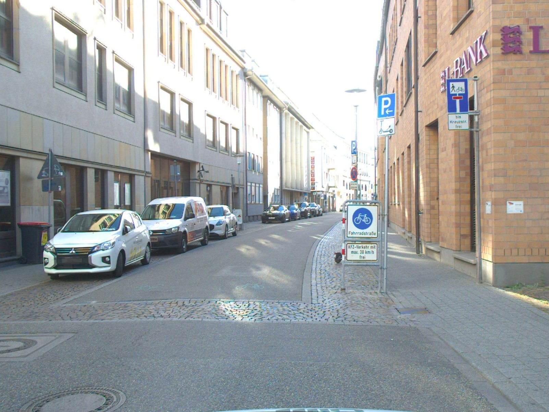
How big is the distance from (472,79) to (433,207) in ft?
18.8

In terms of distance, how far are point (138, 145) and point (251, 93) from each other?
24302mm

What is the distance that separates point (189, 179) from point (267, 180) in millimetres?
21921

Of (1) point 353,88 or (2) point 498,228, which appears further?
(1) point 353,88

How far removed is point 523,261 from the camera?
10003 mm

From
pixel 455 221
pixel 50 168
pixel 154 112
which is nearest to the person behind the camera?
pixel 455 221

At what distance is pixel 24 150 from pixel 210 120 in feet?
71.6

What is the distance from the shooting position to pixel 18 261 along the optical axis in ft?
48.6

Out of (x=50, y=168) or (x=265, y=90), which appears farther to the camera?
(x=265, y=90)

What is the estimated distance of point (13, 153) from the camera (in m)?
14.6

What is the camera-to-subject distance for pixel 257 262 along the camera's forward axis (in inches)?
572

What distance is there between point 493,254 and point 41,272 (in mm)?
10341

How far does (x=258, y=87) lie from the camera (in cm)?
5012

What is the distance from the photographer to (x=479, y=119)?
10521 mm

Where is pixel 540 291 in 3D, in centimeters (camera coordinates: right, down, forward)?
(449, 137, 924)

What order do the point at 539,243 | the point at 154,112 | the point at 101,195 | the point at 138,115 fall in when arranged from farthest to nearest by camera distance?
the point at 154,112, the point at 138,115, the point at 101,195, the point at 539,243

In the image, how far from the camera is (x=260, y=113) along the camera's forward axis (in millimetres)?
51317

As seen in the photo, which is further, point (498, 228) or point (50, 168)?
point (50, 168)

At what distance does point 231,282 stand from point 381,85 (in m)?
36.1

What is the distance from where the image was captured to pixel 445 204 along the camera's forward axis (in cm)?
1375

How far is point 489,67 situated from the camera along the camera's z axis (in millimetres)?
10311

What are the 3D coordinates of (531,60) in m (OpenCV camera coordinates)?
(4.69, -2.52, 9.96)

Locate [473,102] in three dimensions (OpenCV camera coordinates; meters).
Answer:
(3.72, -1.84, 10.23)
